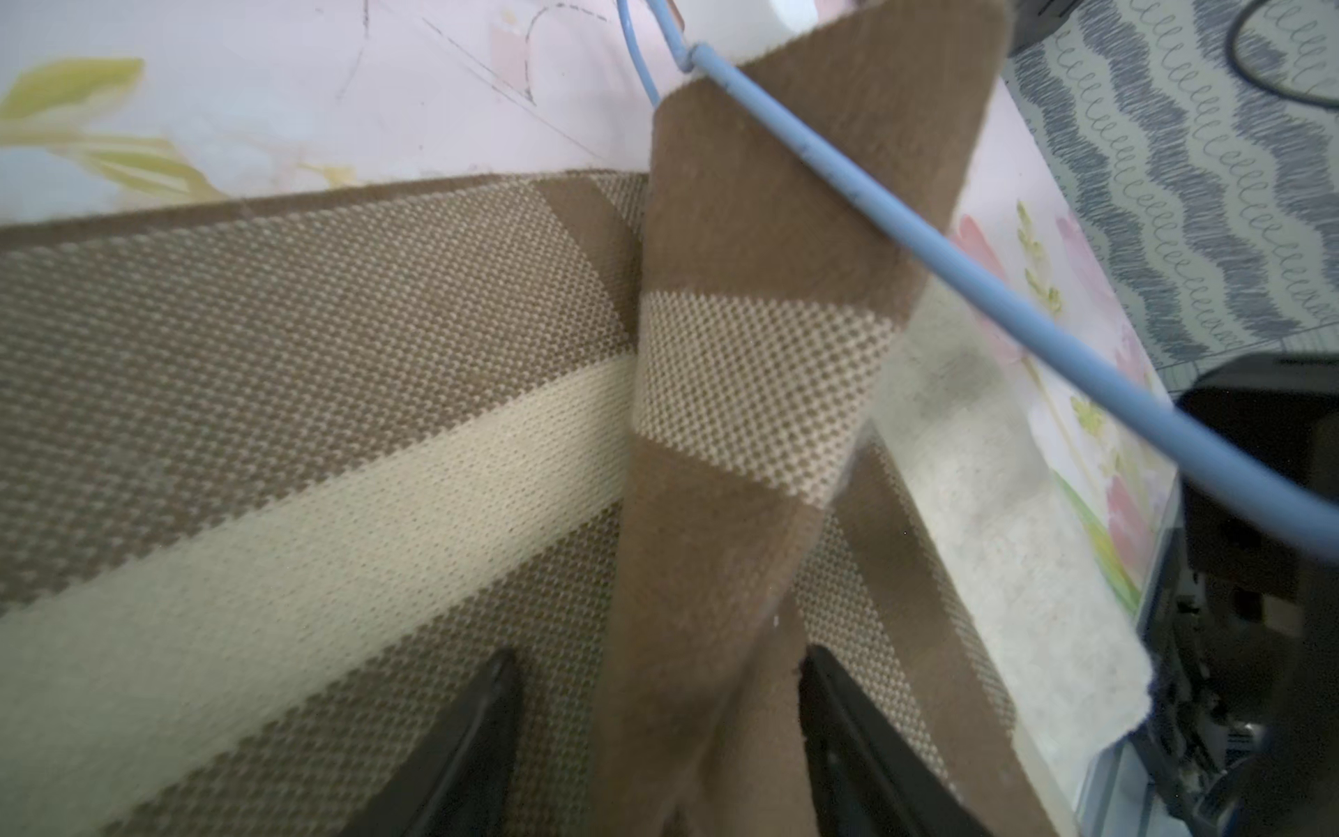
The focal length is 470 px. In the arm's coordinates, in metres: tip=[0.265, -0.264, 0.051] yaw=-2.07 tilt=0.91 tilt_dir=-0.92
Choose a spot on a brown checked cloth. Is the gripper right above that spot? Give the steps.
Brown checked cloth: at (402, 428)
Going straight down, the gripper lands at: (661, 673)
Gap right in the image ~ -0.054 m
Gap up in the image ~ 0.045 m
Image right, in the arm's axes = (cos(yaw), sin(yaw)) = (cos(-2.07), sin(-2.07)) = (-0.479, -0.878)
Image up, in the arm's axes = (-sin(yaw), cos(yaw)) = (0.878, -0.479)
Move = gap right * image right + gap up * image up = -0.054 * (-0.479, -0.878) + 0.045 * (0.878, -0.479) = (0.065, 0.026) m
New position = tip + move = (0.265, -0.264) + (0.065, 0.026) = (0.330, -0.238) m
Length of the move = sqrt(0.065**2 + 0.026**2) = 0.070 m
Lined up (within 0.02 m)? 0.070 >= 0.02, so no
